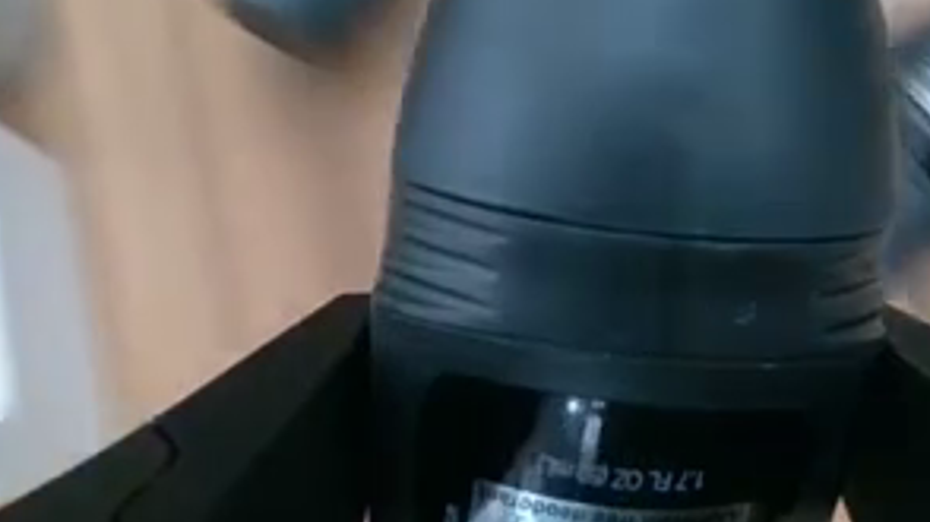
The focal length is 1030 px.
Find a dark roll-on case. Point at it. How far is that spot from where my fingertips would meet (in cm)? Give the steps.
Where the fingertips would meet: pixel (606, 350), depth ~ 11.0 cm
Dark roll-on case: pixel (637, 194), depth ~ 7.8 cm
Forward = object depth - fingertip depth = 7.8 - 11.0 = -3.2 cm
Right of the fingertips ~ 0.0 cm
Down from the fingertips ~ -1.7 cm
Total distance = sqrt(forward**2 + right**2 + down**2) = sqrt((-3.2)**2 + 0.0**2 + (-1.7)**2) = 3.6 cm
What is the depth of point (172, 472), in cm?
6.8
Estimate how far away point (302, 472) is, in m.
0.078
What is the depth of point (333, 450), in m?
0.086
